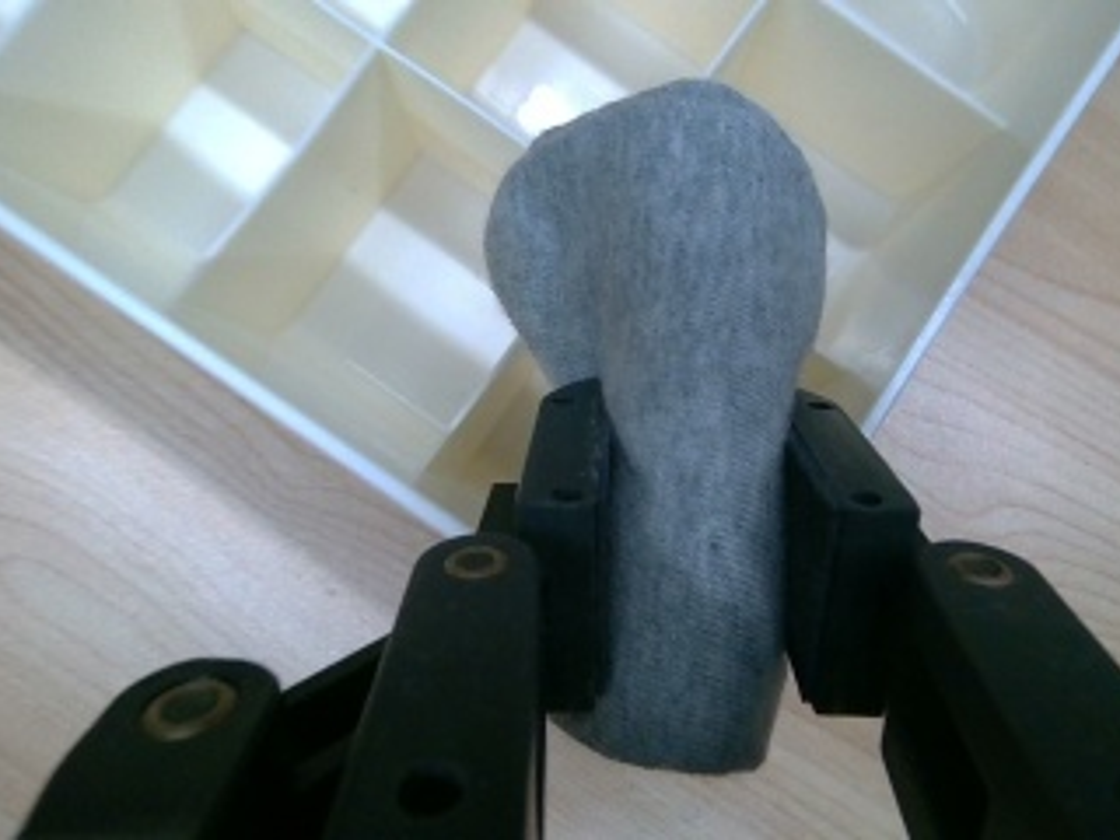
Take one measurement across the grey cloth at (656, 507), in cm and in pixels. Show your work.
Real size ≈ 7.2 cm
Endpoints: (656, 92), (656, 764)
Size in the image = 764 - 92 = 672 px
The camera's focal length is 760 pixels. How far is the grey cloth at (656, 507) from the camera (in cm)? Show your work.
Distance = focal length * real size / size in the image = 760 * 7.2 / 672 = 8.1 cm
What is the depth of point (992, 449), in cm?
20.2
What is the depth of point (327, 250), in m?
0.184
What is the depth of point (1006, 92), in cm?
18.8
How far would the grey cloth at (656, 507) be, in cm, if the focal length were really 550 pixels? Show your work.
Distance = focal length * real size / size in the image = 550 * 7.2 / 672 = 5.9 cm
